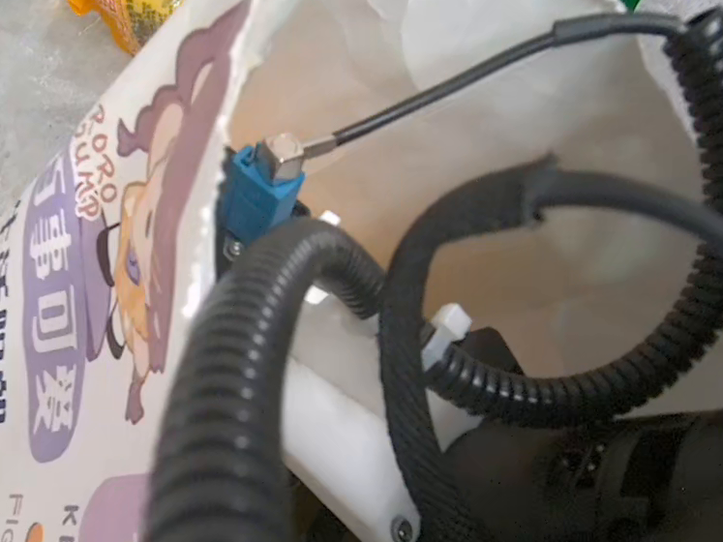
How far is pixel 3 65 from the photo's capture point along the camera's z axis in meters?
0.456

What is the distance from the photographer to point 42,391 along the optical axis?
0.470ft

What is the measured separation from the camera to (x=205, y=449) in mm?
51

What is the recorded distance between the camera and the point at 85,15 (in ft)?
1.548

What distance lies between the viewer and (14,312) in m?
0.163

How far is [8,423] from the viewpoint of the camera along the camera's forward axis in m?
0.151

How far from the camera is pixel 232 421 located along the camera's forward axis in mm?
53
